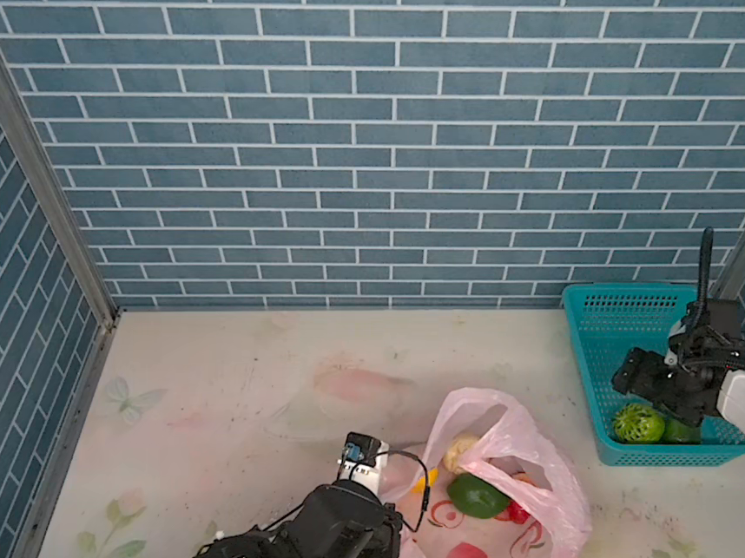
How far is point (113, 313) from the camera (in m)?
1.265
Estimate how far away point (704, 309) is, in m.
0.780
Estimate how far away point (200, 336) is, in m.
1.210
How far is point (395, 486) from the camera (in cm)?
72.6
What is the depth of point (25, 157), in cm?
99.0
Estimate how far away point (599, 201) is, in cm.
109.1
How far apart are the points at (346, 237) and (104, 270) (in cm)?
46.3
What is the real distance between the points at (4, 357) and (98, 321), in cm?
32.5
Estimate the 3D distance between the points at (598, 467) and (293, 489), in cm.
48.6
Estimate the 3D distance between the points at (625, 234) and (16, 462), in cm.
107.9
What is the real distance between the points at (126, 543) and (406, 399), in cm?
49.9
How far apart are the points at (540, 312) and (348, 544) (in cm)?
83.2
